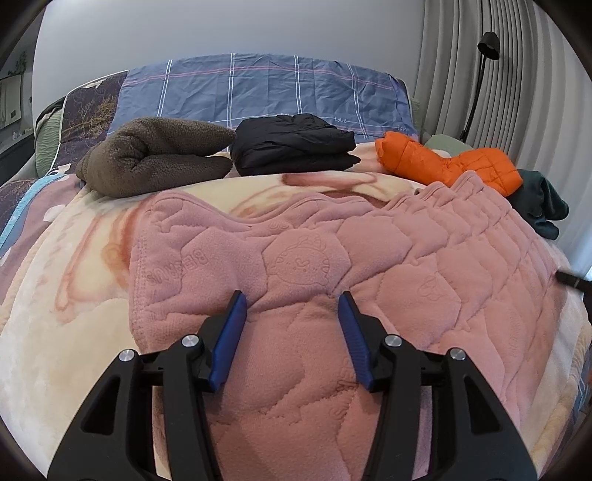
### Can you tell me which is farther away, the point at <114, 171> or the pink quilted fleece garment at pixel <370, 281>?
The point at <114, 171> is further.

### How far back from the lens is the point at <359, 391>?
Somewhere near 7.3 cm.

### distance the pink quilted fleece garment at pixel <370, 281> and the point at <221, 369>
Estimated: 9.2 cm.

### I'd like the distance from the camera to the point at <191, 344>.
Close to 7.1 cm.

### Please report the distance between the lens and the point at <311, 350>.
9.2 cm, roughly.

